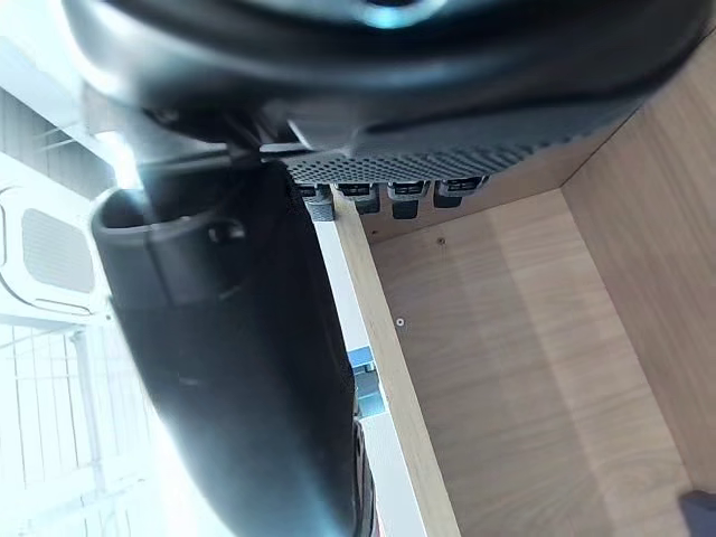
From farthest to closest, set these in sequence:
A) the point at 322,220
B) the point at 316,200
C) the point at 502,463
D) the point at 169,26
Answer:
the point at 502,463 > the point at 322,220 > the point at 316,200 > the point at 169,26

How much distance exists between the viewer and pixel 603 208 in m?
0.383

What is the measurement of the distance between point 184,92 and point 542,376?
447 millimetres

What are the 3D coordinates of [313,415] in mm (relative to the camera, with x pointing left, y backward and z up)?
(9, -61, -26)

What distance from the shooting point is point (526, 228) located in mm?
433

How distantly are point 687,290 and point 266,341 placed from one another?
0.416 m

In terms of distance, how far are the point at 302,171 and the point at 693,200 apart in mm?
368

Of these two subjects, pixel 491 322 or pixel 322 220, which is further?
pixel 491 322

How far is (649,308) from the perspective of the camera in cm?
36.0

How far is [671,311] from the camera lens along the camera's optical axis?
0.338m

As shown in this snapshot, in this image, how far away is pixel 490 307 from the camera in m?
0.415

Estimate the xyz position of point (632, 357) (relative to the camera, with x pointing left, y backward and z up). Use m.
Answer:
(-0.317, -0.400, -0.101)

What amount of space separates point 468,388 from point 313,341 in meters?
0.375

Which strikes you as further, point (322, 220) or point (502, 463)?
point (502, 463)

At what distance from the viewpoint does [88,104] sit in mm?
44

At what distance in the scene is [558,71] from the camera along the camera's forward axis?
47 millimetres

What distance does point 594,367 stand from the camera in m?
0.400

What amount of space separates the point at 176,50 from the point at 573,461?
48.0cm

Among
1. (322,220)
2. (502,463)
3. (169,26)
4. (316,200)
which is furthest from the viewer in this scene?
(502,463)

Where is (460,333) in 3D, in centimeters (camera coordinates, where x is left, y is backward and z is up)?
(-11.5, -40.7, -7.4)

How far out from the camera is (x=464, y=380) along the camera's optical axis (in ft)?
1.293

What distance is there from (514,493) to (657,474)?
0.539 ft

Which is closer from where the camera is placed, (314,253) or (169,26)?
(169,26)
